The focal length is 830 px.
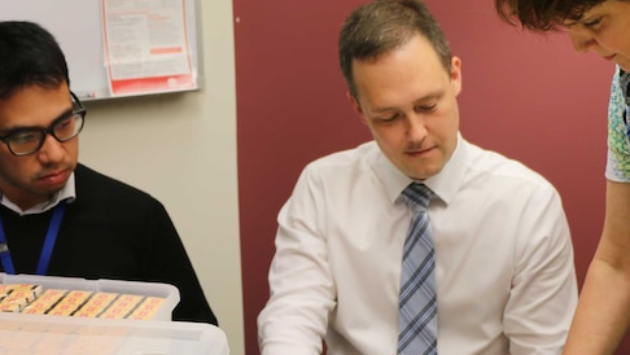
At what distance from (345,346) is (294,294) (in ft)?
0.58

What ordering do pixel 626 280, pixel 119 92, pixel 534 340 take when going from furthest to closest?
pixel 119 92, pixel 534 340, pixel 626 280

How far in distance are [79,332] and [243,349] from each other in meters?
1.69

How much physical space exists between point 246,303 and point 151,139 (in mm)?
626

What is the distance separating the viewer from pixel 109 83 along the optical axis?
2186 millimetres

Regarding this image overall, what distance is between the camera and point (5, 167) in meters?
1.67

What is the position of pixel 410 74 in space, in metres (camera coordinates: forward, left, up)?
(1.60, -0.18, 0.20)

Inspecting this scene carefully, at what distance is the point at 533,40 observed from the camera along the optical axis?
78.9 inches

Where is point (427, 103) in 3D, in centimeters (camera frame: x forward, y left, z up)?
(161, -22, 15)

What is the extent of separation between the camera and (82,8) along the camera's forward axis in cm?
212

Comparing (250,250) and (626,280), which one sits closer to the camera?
(626,280)

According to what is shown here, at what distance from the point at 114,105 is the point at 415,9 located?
941 millimetres

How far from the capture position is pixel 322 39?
2.33 metres

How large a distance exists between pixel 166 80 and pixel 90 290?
1.25 meters

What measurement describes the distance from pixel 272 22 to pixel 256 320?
93 centimetres

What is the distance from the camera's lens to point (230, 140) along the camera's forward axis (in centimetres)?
254

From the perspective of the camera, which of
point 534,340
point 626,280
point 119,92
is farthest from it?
point 119,92

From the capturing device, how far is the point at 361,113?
67.7 inches

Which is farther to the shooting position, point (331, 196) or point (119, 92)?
point (119, 92)

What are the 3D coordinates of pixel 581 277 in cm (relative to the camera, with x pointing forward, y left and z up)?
(207, -68, -26)

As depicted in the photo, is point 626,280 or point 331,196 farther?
point 331,196

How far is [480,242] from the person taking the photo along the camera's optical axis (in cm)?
170

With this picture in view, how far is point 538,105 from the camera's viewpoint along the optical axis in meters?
2.04
